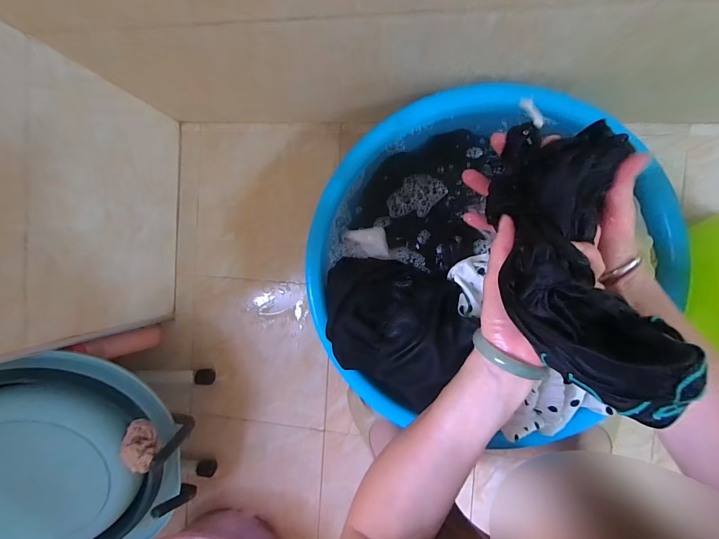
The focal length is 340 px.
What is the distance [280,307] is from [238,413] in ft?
0.792

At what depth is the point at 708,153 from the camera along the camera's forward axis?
0.562m

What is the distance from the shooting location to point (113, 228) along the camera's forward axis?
568 millimetres

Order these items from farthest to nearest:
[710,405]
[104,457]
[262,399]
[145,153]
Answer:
1. [262,399]
2. [145,153]
3. [104,457]
4. [710,405]

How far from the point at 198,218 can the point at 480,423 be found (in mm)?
655

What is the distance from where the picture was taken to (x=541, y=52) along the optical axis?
0.399 m

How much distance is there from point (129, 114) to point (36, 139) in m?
0.176

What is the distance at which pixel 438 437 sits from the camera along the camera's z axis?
293mm

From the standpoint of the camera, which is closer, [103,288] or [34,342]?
[34,342]

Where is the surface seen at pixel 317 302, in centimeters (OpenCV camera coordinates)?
(-6.3, 4.9, 50.5)

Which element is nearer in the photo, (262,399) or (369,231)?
(369,231)

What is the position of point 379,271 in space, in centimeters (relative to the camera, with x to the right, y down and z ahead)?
(2.8, 0.3, 47.1)

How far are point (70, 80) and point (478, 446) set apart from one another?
2.285 ft

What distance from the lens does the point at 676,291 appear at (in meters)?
0.429

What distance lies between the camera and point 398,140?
0.489m

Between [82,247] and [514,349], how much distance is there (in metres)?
0.609

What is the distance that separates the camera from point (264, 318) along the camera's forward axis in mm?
699

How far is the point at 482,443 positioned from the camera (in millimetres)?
290

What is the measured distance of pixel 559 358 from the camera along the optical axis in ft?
0.768

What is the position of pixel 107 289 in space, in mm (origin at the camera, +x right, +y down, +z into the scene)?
(-424, 33, 565)

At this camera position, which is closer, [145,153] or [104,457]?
[104,457]

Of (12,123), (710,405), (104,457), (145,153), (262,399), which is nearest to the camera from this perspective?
(710,405)

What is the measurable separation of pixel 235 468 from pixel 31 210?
1.942ft
